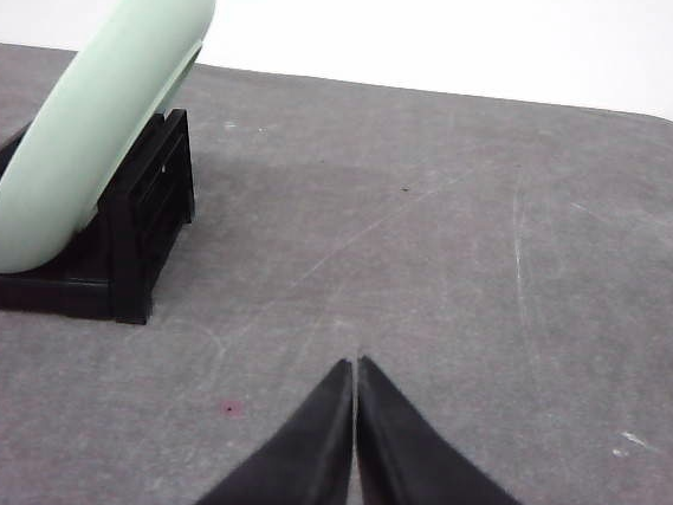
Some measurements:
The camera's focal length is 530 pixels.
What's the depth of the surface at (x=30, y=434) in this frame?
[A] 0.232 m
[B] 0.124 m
A
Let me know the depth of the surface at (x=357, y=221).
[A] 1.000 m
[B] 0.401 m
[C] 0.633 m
B
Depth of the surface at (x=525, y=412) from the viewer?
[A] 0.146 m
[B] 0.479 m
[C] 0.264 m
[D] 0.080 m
C
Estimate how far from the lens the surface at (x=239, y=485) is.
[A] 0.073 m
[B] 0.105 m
A
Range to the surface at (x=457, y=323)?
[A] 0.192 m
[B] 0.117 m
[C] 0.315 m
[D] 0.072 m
C
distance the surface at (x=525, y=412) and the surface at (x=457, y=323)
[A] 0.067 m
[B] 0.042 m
A
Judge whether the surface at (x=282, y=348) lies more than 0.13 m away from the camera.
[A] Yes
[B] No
A
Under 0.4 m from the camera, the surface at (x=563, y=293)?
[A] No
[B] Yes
B
